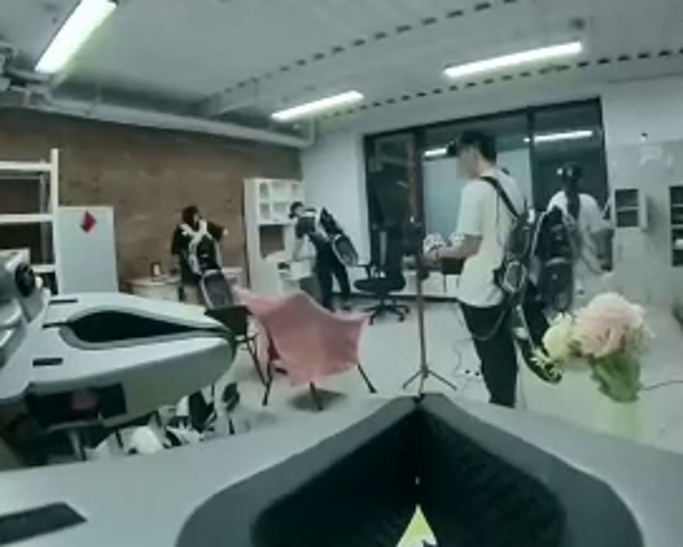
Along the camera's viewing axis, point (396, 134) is 4.93 m out.
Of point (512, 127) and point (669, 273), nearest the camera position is point (669, 273).
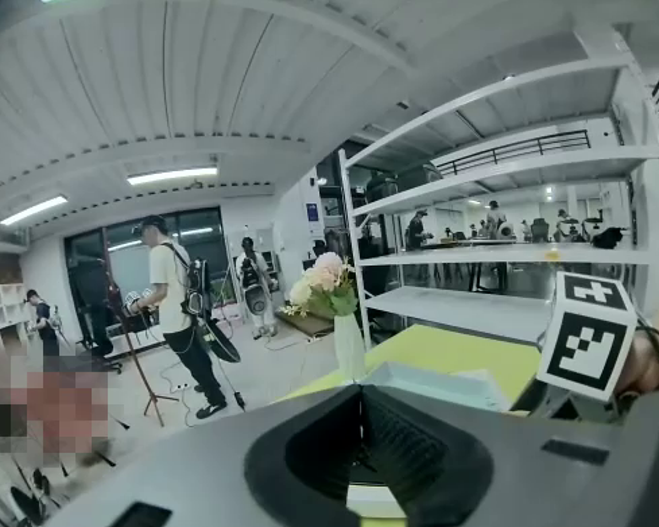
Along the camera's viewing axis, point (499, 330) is 0.83 m out.
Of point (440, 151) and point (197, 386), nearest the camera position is point (440, 151).
